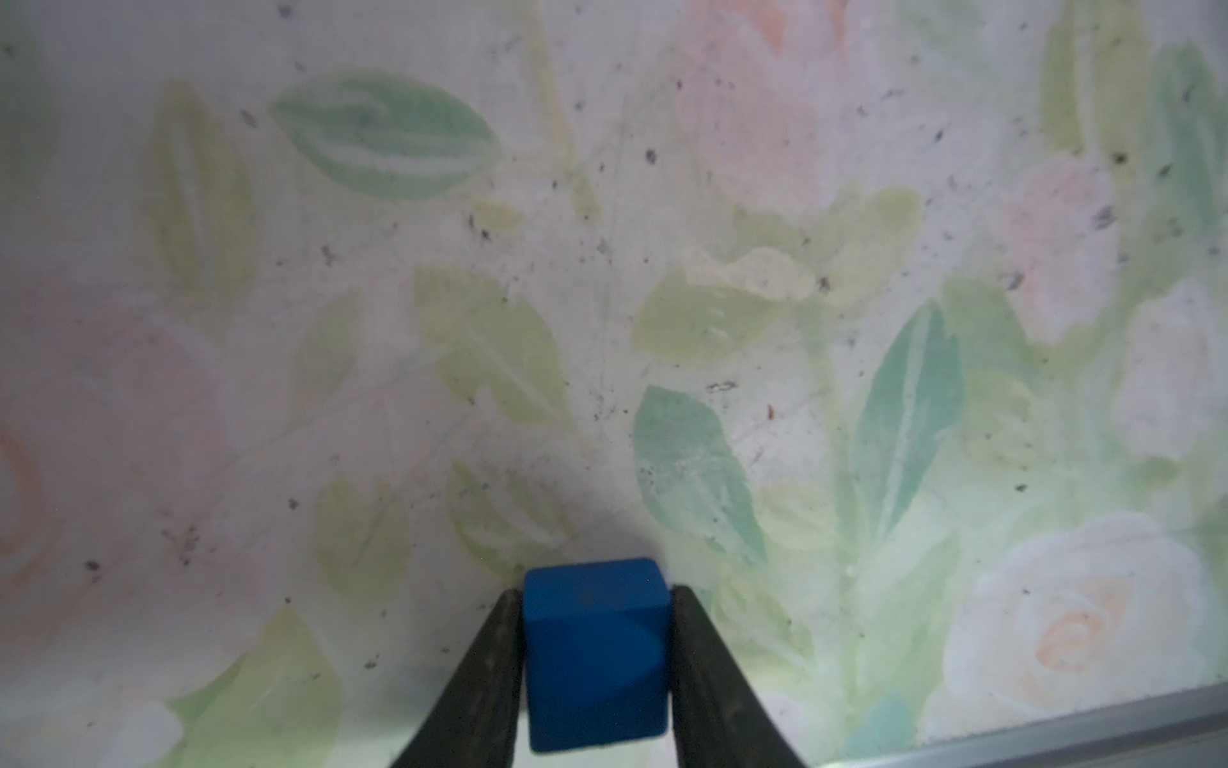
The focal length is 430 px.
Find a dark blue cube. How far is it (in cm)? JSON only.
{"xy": [595, 606], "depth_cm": 8.5}
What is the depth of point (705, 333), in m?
0.09
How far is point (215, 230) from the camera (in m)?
0.08
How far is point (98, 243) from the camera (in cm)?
7.4
